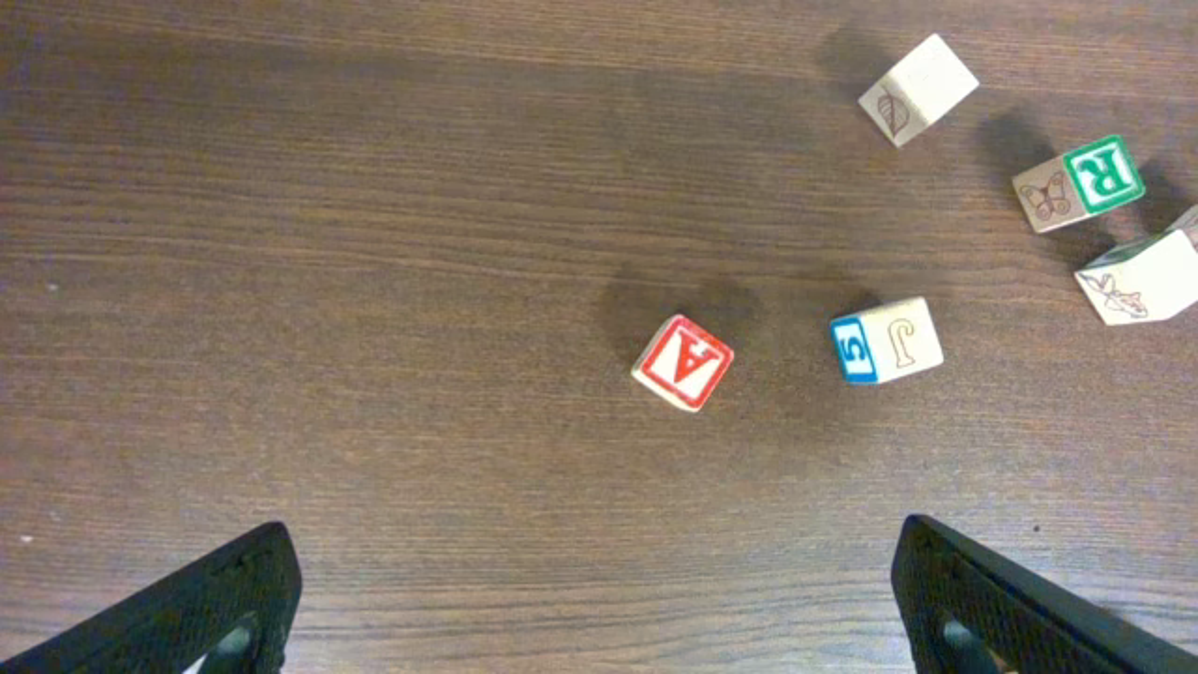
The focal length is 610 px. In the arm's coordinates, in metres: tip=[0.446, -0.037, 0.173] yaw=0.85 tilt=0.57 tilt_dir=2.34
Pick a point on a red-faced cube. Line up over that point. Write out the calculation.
Red-faced cube: at (680, 367)
Going straight down, the gripper lands at: (577, 458)
Offset right in the picture ~ 0.042 m
Offset up in the picture ~ 0.039 m
Picture right, in the arm's axes = (cos(yaw), sin(yaw)) = (cos(0.85), sin(0.85)) = (0.660, 0.751)
Picture up, in the arm's axes = (-sin(yaw), cos(yaw)) = (-0.751, 0.660)
Move = offset right * picture right + offset up * picture up = 0.042 * (0.660, 0.751) + 0.039 * (-0.751, 0.660) = (-0.002, 0.057) m
New position = tip + move = (0.446, -0.037) + (-0.002, 0.057) = (0.444, 0.020) m
Distance to move = sqrt((-0.002)**2 + 0.057**2) = 0.057 m
Lined up before the move (within 0.02 m)? 0.057 >= 0.02, so no
